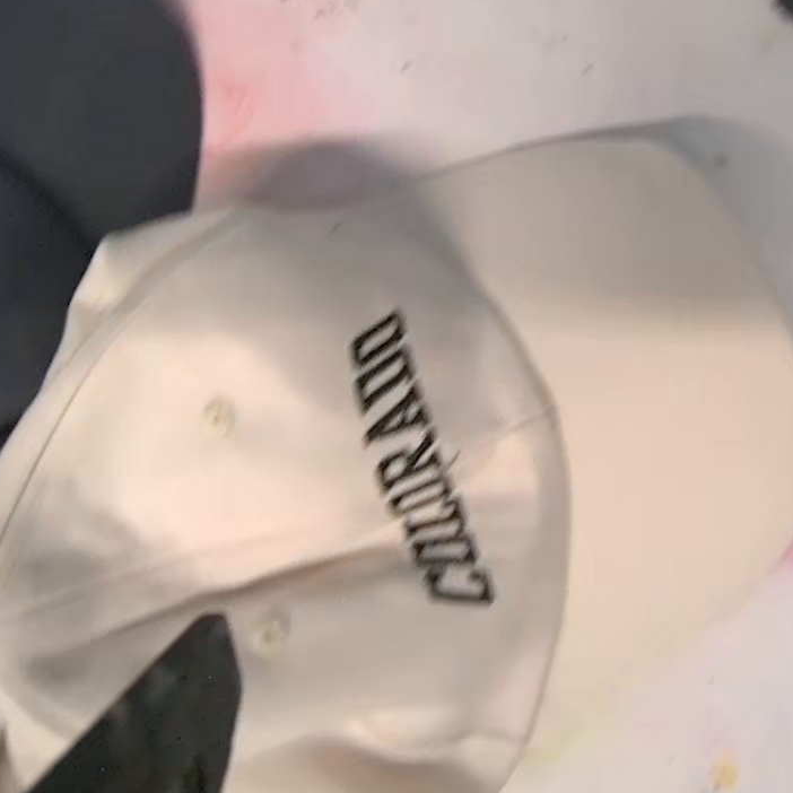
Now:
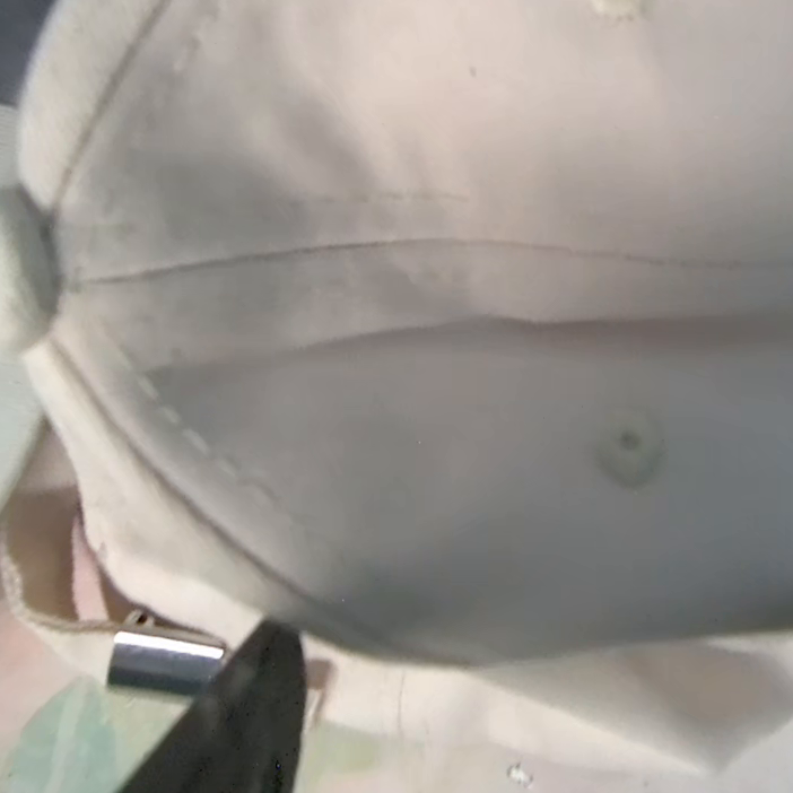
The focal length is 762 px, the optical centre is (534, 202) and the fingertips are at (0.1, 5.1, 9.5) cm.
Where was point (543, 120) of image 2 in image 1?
[204, 488]
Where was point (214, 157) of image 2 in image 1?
[53, 552]
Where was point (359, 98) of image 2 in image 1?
[123, 501]
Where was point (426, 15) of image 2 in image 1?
[143, 456]
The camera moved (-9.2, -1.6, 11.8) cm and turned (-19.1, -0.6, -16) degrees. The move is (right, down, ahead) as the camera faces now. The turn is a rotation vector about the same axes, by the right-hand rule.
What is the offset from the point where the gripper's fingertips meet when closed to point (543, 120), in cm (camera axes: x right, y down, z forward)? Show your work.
Match in image 1: (204, 488)
Lens distortion: small
With the camera's turn undone = (204, 488) rotated by (19.1, 0.6, 16) degrees = (200, 130)
Parallax in x = 200 - 543 = -343 px
Pixels from centre = 200 - 534 = -334 px
Depth = (focal length * move right - pixels from centre * move ahead) / parallax = (762 * (-9.2) - (-334) * 11.8) / (-343) = (-7010.4 - (-3941.2)) / (-343) = -3069.2 / (-343) = 8.9 cm
Right of the camera = (x - centre x) * depth / focal length = (543 - 534) * 8.9 / 762 = 0.1 cm
Down from the camera = (y - centre y) * depth / focal length = (120 - 202) * 8.9 / 762 = -1.0 cm
From the fingertips = (right, down, depth) - fingertips = (0.1, -1.0, 8.9) - (0.1, 5.1, 9.5) = (0.0, -6.1, -0.6) cm
Is that point where the fingertips would close? no
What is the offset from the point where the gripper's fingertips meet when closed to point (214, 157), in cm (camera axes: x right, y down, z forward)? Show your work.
Match in image 1: (53, 552)
Lens distortion: small
With the camera's turn undone = (53, 552) rotated by (19.1, 0.6, 16) degrees = (54, 147)
Parallax in x = 54 - 214 = -160 px
Pixels from centre = 54 - 534 = -480 px
Depth = (focal length * move right - pixels from centre * move ahead) / parallax = (762 * (-9.2) - (-480) * 11.8) / (-160) = (-7010.4 - (-5664)) / (-160) = -1346.4 / (-160) = 8.4 cm
Right of the camera = (x - centre x) * depth / focal length = (214 - 534) * 8.4 / 762 = -3.5 cm
Down from the camera = (y - centre y) * depth / focal length = (157 - 202) * 8.4 / 762 = -0.5 cm
From the fingertips = (right, down, depth) - fingertips = (-3.5, -0.5, 8.4) - (0.1, 5.1, 9.5) = (-3.6, -5.6, -1.1) cm
Is that point where the fingertips would close? no
